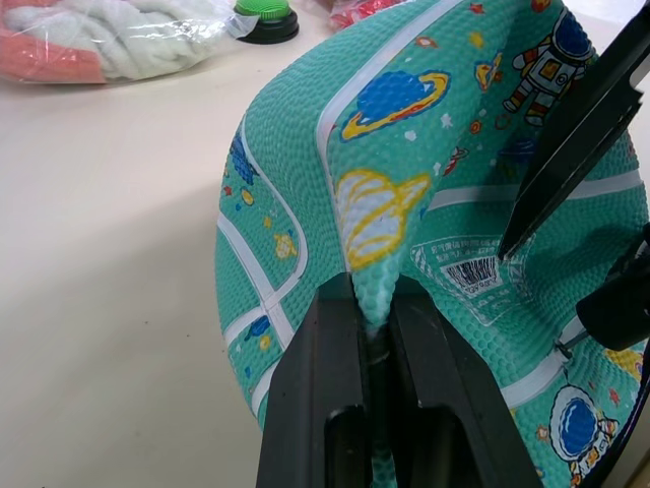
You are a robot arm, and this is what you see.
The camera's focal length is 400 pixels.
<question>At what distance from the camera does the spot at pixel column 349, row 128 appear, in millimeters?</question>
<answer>That's 86 mm.</answer>
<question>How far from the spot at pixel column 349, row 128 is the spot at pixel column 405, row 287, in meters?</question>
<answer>The distance is about 0.036 m.</answer>
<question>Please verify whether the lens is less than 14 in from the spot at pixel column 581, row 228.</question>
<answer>yes</answer>
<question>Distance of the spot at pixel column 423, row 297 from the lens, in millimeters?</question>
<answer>76 mm from the camera.</answer>
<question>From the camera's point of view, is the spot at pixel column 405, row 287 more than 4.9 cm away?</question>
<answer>yes</answer>
